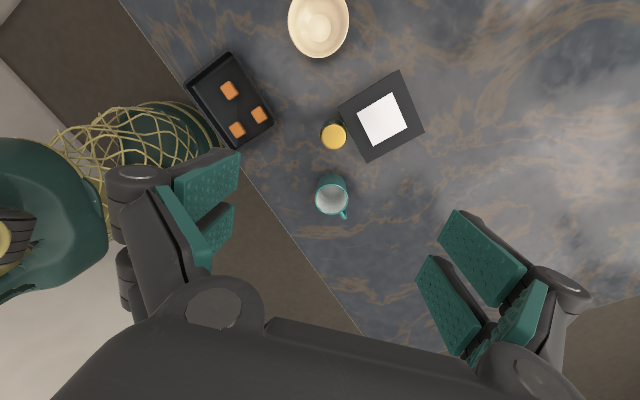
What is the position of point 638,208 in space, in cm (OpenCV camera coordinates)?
(84.2, 2.2, 61.1)

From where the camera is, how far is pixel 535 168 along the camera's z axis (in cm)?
58.6

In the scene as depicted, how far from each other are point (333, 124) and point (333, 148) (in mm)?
47

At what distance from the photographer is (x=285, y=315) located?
2.113 metres

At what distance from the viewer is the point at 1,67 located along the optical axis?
1.373 meters

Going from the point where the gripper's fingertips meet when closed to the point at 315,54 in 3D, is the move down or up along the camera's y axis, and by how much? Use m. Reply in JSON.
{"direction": "up", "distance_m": 0.319}

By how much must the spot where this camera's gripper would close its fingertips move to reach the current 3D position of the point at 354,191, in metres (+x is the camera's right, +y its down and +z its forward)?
(0.086, -0.036, 0.510)

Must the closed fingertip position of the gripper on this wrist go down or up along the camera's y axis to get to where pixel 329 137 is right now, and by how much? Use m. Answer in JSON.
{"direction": "up", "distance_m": 0.139}

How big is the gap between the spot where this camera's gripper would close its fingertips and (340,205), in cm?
45.7

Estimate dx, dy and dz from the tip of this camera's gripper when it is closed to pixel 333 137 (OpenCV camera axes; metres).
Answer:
(0.018, -0.139, 0.339)

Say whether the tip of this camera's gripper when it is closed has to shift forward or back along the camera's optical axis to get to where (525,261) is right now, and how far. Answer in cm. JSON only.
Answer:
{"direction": "back", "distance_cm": 4.3}

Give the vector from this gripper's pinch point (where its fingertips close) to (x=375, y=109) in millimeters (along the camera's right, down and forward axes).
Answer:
(107, -202, 355)

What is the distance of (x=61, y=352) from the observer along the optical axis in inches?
42.20

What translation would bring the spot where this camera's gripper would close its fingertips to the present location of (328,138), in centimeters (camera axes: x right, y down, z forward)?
(0.8, -13.7, 34.1)

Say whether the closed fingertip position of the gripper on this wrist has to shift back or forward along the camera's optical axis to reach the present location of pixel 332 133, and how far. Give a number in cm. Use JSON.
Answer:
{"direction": "forward", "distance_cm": 33.6}

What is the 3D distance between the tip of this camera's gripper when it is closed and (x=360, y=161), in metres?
0.499

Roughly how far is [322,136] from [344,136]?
0.044 metres

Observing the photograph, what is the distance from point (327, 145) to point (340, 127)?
4.4 centimetres

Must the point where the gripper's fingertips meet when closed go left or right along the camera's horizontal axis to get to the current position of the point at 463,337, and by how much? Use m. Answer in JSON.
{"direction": "right", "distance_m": 0.050}

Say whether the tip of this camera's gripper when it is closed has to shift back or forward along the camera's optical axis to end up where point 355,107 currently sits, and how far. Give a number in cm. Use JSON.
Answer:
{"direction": "forward", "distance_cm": 36.1}
